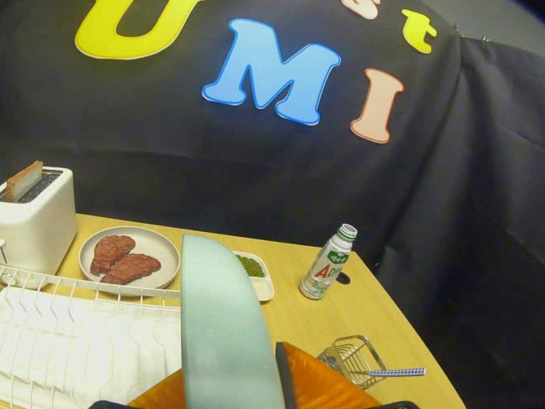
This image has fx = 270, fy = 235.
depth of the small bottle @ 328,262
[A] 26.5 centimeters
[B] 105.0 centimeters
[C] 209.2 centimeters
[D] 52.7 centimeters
D
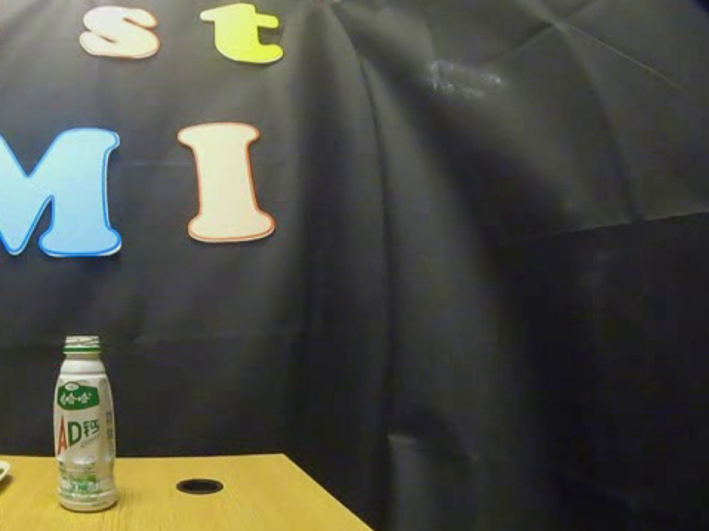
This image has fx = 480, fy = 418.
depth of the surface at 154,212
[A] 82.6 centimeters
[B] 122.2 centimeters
A
